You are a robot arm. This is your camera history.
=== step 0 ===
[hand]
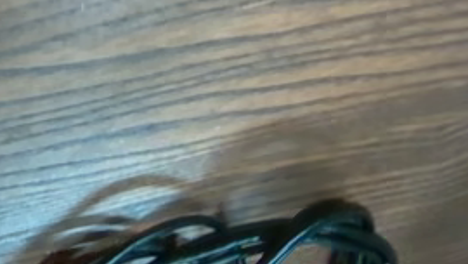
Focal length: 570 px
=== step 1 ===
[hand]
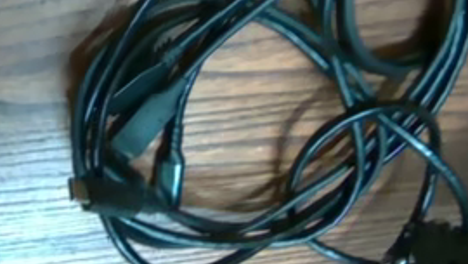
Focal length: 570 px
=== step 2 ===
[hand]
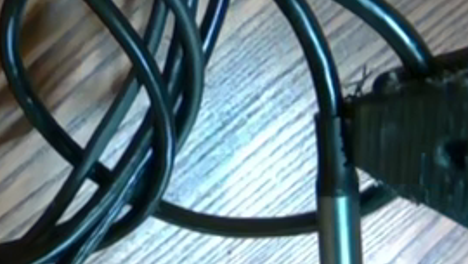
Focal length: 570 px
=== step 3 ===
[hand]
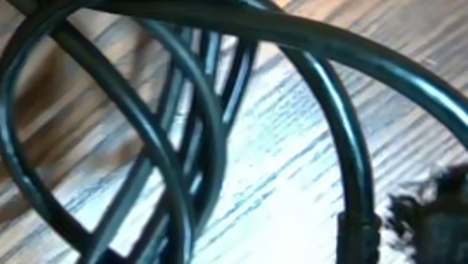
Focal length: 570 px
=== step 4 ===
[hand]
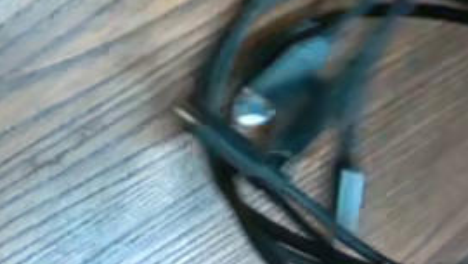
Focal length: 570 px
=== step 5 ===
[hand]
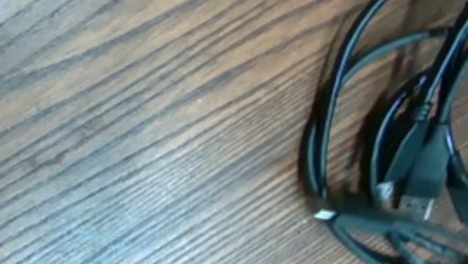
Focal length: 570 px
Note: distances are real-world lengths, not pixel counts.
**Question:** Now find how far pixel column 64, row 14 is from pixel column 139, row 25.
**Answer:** around 26 mm

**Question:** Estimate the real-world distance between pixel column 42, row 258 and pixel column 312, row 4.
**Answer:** around 134 mm

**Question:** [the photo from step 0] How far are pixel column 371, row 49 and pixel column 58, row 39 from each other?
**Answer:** around 131 mm

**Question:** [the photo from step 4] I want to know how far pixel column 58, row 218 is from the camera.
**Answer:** around 190 mm

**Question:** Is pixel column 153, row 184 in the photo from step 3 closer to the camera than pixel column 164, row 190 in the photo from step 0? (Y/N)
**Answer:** Y

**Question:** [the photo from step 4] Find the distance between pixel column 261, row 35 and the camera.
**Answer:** around 208 mm

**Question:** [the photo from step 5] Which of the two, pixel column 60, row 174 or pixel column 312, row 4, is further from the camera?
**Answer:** pixel column 312, row 4

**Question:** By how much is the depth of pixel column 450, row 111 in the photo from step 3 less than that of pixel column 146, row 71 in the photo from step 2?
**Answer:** 42 mm

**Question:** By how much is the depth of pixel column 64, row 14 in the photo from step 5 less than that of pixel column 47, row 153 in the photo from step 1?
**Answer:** 41 mm

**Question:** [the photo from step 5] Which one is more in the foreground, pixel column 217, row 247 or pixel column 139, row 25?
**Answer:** pixel column 139, row 25

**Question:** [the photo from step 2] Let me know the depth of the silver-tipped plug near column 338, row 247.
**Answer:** around 121 mm

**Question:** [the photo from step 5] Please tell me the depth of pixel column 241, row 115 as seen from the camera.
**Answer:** around 215 mm

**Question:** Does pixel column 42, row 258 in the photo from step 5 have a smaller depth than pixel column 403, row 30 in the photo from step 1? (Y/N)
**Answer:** Y

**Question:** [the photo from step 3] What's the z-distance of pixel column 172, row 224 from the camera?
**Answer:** around 129 mm

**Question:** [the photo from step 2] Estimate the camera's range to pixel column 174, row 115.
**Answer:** around 149 mm

